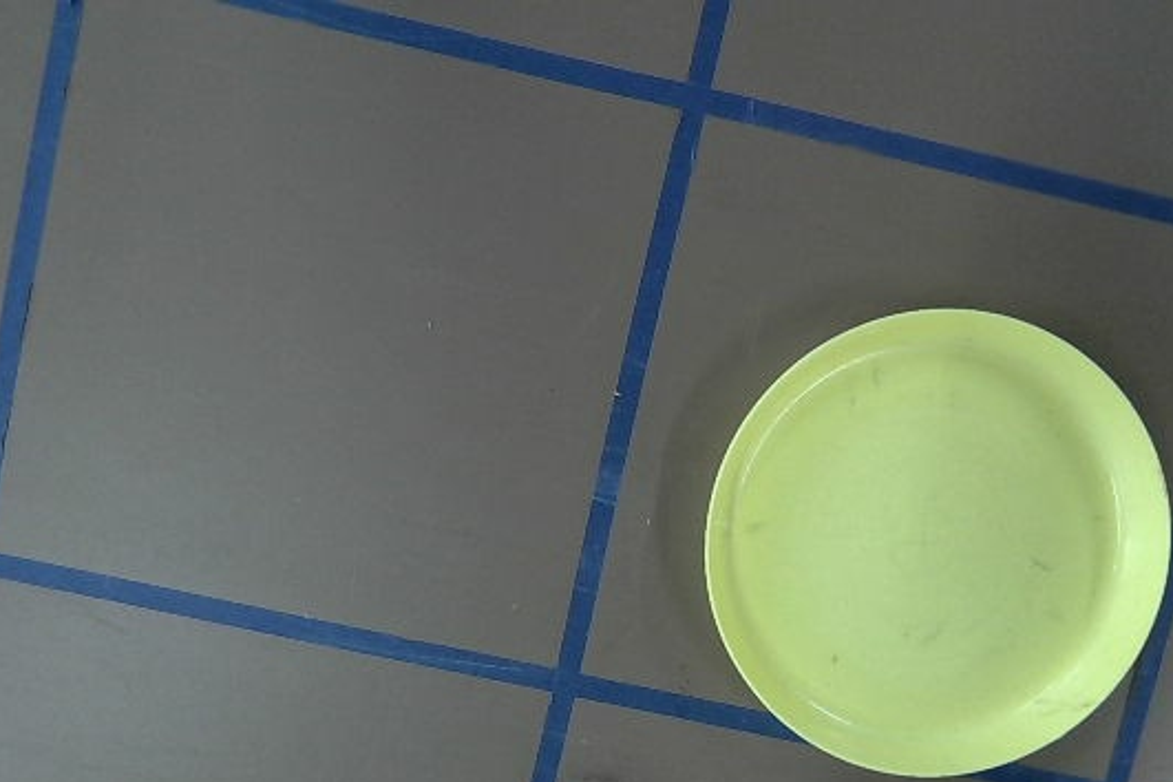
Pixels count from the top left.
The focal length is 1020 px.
The yellow plate @ (939, 518) is approximately 18.4 centimetres in width.
